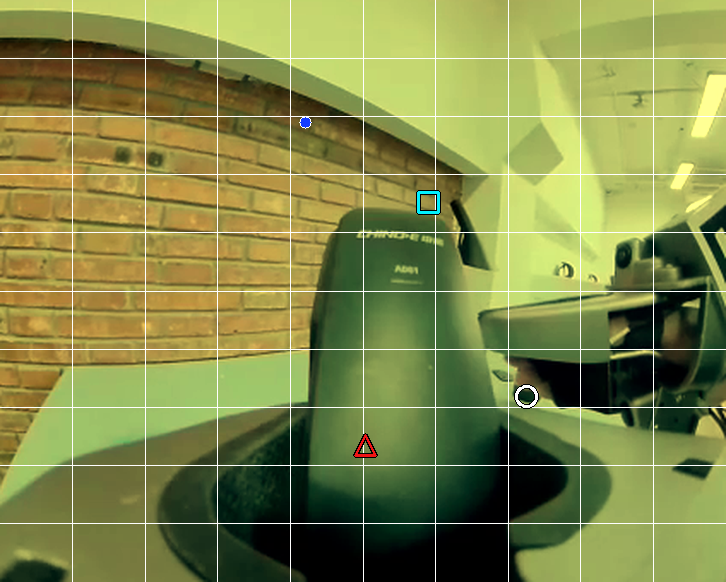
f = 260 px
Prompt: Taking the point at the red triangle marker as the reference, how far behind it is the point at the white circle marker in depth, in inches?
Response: 17.0 inches

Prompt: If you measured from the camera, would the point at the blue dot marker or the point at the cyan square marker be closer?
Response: the point at the blue dot marker

